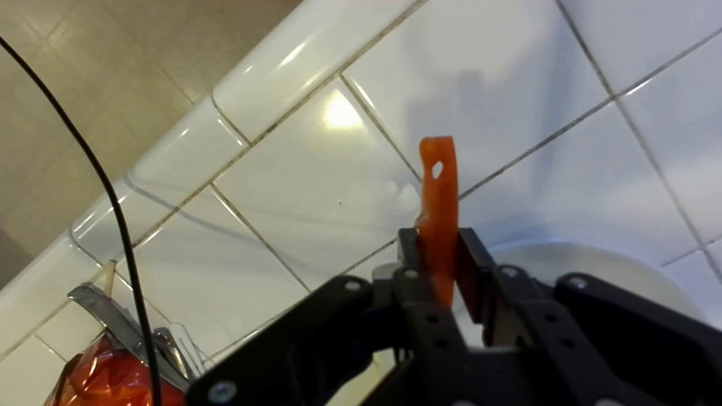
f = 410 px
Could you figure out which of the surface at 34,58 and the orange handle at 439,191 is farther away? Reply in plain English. The surface at 34,58 is deeper.
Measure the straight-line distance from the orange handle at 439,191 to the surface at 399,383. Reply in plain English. They're about 87 mm apart.
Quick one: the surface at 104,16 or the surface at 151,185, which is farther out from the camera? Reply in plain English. The surface at 104,16 is more distant.
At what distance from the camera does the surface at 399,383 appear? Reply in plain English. I'd say 86 mm.
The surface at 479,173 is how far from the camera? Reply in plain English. It's roughly 245 mm from the lens.
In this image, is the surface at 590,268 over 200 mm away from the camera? Yes
